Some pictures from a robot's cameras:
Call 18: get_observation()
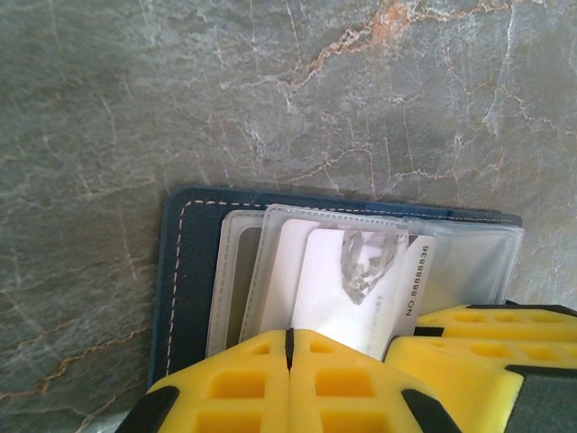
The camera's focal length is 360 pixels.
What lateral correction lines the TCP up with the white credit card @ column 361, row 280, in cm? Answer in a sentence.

The sideways correction needed to align the end effector with the white credit card @ column 361, row 280 is 2.2cm right.

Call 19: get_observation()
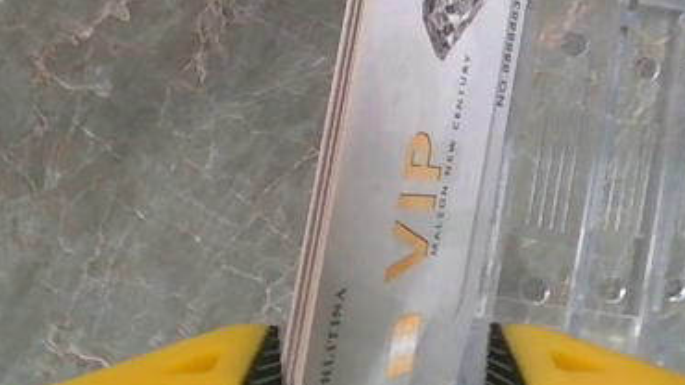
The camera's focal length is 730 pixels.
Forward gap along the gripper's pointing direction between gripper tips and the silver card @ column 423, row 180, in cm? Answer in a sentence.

The silver card @ column 423, row 180 lies ahead of the gripper tips, along the gripper axis, by 4.3cm.

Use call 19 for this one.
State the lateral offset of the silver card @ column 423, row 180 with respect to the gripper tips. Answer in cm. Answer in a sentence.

Lining my fingers up with the silver card @ column 423, row 180 takes a sideways move of 0.7cm right.

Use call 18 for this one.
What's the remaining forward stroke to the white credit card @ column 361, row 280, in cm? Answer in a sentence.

The axial distance from the jaws to the white credit card @ column 361, row 280 is 1.9cm.

